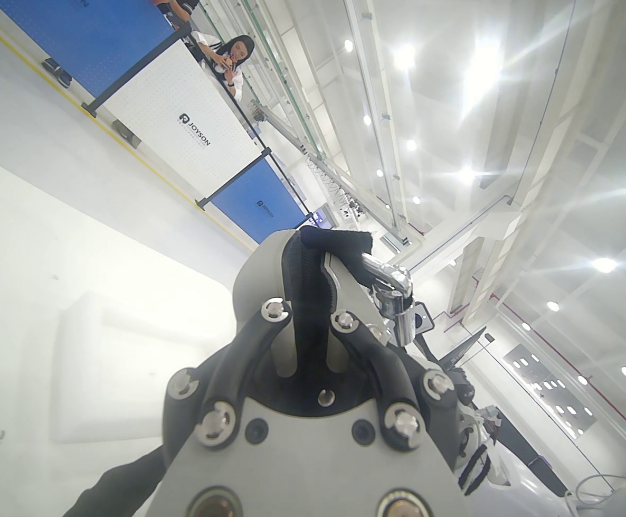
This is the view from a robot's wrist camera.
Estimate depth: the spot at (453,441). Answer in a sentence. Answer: The depth of the spot at (453,441) is 0.06 m.
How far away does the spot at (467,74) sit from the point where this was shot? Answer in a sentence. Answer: The spot at (467,74) appears at a camera distance of 3.12 m.
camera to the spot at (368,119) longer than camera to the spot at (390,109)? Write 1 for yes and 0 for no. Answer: 1
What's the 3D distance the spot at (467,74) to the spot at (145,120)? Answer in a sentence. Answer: The spot at (145,120) lies at a distance from the spot at (467,74) of about 3.88 m.
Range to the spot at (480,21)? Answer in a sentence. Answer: The spot at (480,21) is at a depth of 2.58 m.
